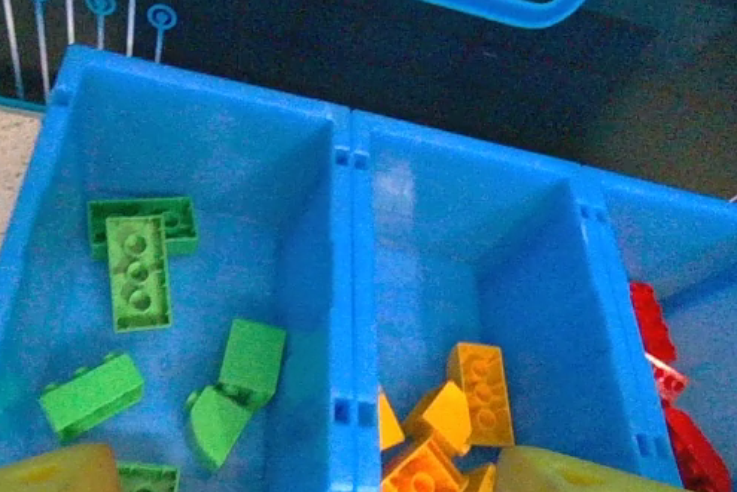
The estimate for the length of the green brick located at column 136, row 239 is 65 millimeters.
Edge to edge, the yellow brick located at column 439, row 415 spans 33 millimeters.
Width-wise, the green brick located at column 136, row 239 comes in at 32 millimeters.
